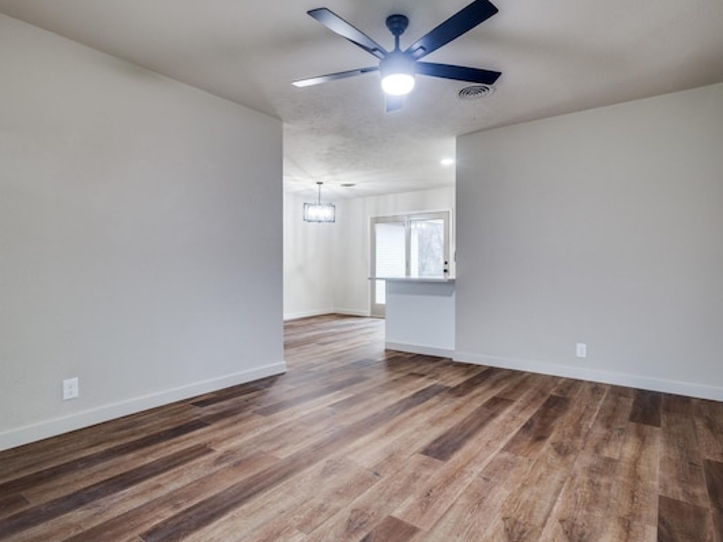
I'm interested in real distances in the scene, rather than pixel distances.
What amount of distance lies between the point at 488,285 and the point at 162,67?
11.3 feet

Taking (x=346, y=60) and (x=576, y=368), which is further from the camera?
(x=576, y=368)

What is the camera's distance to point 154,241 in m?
3.11

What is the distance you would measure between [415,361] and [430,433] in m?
1.94

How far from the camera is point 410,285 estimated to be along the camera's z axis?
497 centimetres

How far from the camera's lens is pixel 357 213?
865cm

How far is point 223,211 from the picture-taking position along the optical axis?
3.57 meters

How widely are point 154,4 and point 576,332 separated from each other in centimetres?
400

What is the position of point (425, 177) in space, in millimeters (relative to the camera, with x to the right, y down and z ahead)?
(1049, -1517, 6520)

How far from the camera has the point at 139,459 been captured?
2.32m

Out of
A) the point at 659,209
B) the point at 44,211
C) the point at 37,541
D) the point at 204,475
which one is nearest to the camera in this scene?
the point at 37,541

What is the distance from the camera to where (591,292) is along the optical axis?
3.60 m

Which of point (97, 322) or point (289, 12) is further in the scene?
point (97, 322)

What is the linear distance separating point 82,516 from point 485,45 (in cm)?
330

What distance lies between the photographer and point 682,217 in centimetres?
320

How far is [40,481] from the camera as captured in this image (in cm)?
210

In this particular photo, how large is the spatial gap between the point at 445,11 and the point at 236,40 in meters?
1.32

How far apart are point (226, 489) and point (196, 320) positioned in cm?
168

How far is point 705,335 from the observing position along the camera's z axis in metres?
3.10

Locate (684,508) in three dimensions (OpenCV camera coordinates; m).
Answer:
(1.43, 1.05, 1.75)

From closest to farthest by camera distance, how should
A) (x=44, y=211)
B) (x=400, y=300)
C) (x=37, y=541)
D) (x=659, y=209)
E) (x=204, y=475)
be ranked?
(x=37, y=541)
(x=204, y=475)
(x=44, y=211)
(x=659, y=209)
(x=400, y=300)

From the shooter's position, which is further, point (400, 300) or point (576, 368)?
point (400, 300)

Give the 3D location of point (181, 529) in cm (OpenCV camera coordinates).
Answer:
(-73, 105, 170)
